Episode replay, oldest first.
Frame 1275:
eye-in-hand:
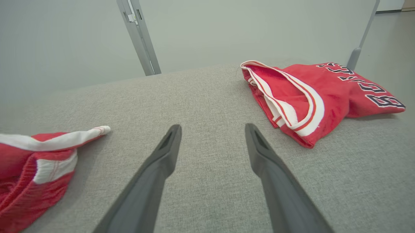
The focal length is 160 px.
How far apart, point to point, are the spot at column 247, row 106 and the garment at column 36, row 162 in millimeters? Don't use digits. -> Two hundred sixty-nine millimetres.
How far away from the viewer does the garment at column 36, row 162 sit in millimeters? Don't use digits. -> One hundred fifty-one millimetres.
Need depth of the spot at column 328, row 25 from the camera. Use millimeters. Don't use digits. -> Six hundred seventy-five millimetres.
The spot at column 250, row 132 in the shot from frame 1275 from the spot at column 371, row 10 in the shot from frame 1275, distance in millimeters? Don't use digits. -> One thousand six millimetres.
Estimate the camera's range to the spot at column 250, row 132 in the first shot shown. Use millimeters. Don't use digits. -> One hundred two millimetres.
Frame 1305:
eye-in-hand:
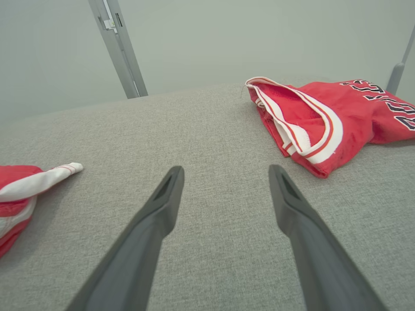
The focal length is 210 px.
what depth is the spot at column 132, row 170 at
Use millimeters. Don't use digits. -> Two hundred fifty-one millimetres.
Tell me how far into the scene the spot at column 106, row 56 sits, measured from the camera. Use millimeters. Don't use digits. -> Six hundred forty-seven millimetres.
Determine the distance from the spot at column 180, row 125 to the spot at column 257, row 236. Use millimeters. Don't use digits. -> One hundred ninety-six millimetres.
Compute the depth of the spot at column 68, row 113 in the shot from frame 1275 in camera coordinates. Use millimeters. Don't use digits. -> Two hundred ninety-eight millimetres.
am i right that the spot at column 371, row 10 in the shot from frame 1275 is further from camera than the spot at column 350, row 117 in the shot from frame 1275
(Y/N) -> Y.
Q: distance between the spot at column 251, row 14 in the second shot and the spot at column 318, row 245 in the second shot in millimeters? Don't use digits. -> Seven hundred eighteen millimetres.
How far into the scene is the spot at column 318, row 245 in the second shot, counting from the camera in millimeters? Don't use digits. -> Sixty-six millimetres.
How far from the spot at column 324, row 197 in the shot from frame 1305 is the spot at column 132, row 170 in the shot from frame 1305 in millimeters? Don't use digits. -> Two hundred seven millimetres.
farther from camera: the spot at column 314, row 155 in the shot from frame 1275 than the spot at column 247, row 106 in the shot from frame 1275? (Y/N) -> N.
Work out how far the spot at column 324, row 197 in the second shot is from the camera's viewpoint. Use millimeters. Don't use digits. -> One hundred ninety-four millimetres.
